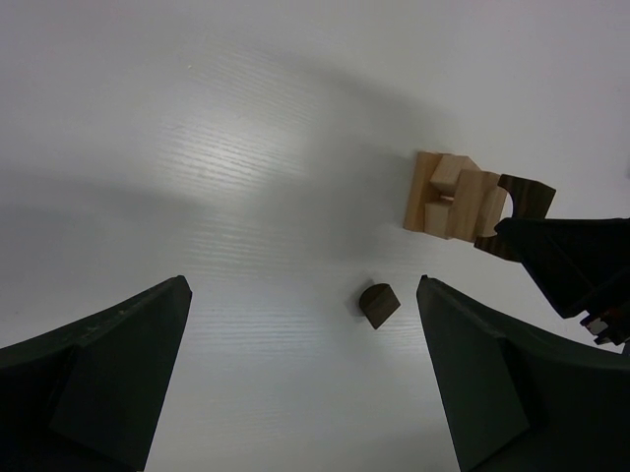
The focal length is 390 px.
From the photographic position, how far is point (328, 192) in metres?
0.322

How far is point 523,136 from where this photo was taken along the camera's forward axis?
43.1 cm

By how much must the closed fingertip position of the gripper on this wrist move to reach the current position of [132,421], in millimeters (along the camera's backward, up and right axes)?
(45, -32, -44)

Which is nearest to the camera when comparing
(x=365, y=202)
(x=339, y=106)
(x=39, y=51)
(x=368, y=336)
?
(x=39, y=51)

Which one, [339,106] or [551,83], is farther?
[551,83]

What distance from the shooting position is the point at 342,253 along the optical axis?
343mm

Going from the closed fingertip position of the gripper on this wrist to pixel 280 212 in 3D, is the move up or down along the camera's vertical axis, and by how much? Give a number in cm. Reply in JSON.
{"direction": "up", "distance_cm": 3.7}

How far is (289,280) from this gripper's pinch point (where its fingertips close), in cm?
17.5

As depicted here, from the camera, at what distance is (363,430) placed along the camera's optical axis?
40.5cm

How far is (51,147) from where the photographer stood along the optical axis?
224 mm

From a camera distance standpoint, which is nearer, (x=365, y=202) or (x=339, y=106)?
(x=339, y=106)

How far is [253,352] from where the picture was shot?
320 mm

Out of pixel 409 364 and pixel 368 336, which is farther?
pixel 409 364

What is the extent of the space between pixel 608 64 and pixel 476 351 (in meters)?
0.566

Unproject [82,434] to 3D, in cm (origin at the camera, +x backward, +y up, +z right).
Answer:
(-8.2, -4.3, -5.1)

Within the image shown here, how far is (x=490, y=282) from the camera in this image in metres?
0.459

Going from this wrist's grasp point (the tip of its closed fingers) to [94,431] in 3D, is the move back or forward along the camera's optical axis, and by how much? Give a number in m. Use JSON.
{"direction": "back", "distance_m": 0.062}

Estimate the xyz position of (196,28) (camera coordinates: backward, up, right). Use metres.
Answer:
(-0.248, 0.135, -0.079)

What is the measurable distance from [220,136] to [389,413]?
337 millimetres

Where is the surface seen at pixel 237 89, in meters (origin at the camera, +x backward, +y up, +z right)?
(-0.269, 0.103, -0.057)

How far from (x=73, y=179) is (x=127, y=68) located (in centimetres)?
7.6

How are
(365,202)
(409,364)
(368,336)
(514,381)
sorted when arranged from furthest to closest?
(409,364)
(368,336)
(365,202)
(514,381)

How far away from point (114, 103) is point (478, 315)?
0.238 metres

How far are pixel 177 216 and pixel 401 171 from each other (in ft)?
0.657

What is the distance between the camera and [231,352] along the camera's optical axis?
310 mm

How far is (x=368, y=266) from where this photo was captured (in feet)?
1.184

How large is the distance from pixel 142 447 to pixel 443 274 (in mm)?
357
